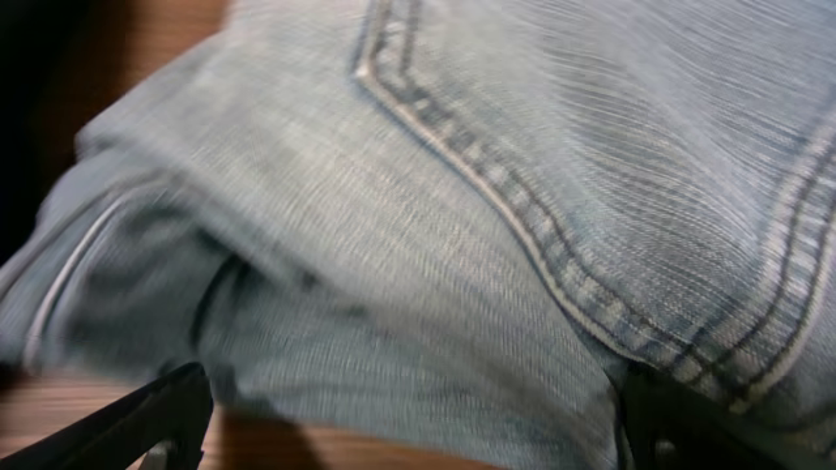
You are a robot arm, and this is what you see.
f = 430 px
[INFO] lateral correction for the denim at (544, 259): Right.
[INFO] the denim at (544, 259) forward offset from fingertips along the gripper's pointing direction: 35 millimetres.
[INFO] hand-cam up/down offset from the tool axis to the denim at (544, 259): Up 13 millimetres.
